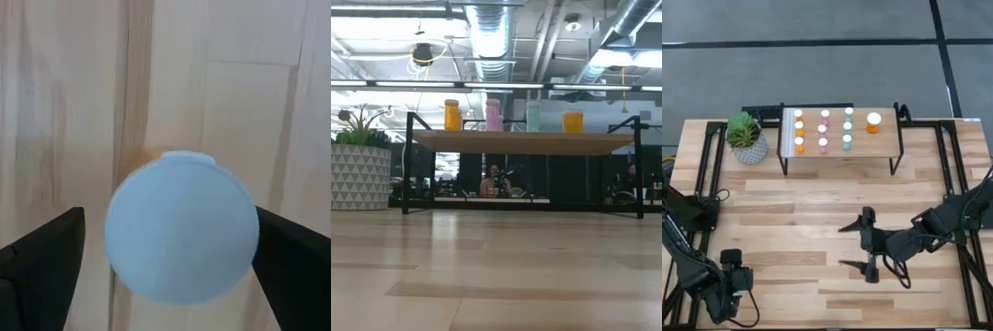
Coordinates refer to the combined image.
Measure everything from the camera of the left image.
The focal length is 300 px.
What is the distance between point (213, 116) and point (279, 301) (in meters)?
0.090

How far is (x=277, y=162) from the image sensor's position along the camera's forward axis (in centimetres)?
15.8

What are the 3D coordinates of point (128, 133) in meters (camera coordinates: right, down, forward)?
(-0.019, -0.016, 0.147)

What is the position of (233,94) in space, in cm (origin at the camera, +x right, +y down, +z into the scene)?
(3.2, -3.5, 15.0)

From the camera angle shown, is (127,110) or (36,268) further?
(127,110)

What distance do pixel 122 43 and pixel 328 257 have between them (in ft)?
0.391

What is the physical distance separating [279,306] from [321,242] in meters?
0.024

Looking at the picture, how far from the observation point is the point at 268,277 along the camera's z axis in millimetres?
93

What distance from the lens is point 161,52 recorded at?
142 mm

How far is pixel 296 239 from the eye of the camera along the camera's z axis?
8.0cm

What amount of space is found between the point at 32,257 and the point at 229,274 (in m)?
0.057

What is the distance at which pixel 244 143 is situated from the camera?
154mm

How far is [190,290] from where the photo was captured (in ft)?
0.295

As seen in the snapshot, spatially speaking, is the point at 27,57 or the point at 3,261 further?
the point at 27,57

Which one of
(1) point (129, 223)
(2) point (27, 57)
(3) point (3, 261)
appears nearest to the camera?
(3) point (3, 261)

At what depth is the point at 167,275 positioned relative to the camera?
0.088 m

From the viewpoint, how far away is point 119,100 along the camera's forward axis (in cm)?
14.4

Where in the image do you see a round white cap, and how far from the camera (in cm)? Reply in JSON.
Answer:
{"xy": [181, 226], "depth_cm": 8.7}
